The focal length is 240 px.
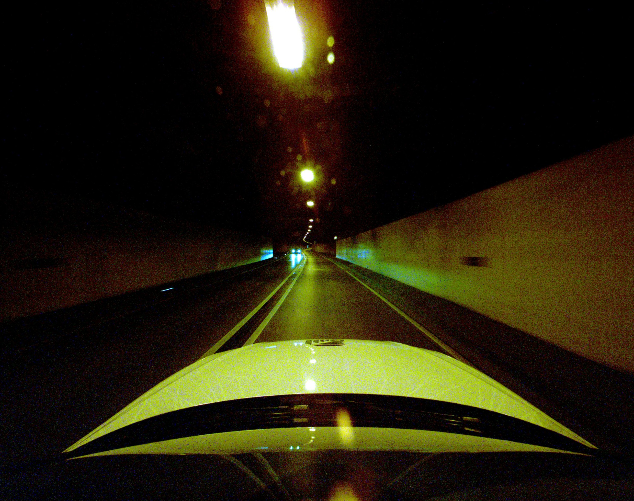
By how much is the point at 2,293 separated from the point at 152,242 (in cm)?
431

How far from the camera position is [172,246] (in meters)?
10.0

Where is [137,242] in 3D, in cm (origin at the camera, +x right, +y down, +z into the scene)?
(-624, -23, 804)

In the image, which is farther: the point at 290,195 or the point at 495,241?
the point at 290,195

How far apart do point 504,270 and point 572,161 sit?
198 cm

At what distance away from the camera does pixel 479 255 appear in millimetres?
5152

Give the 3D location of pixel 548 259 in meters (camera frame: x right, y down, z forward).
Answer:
(3.40, 0.15, 3.56)

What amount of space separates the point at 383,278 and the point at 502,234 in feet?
21.2

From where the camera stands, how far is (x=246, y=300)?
7.08 meters

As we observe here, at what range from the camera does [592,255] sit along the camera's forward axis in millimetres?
2968

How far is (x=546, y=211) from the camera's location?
3600 millimetres

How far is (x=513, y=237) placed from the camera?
421 cm

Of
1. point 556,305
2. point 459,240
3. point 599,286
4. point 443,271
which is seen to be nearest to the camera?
point 599,286

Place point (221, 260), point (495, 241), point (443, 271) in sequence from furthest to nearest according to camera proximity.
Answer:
1. point (221, 260)
2. point (443, 271)
3. point (495, 241)

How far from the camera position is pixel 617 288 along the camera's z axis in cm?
272

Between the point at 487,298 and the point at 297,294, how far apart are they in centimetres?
510

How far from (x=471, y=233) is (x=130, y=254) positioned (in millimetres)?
9910

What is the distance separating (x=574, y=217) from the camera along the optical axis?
3180 mm

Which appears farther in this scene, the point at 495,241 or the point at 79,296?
the point at 79,296

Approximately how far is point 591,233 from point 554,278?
78 centimetres

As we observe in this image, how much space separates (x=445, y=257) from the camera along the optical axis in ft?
21.7

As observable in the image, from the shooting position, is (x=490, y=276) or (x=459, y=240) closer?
(x=490, y=276)

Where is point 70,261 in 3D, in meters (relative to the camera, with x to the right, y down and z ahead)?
(-6.17, 0.30, 5.84)
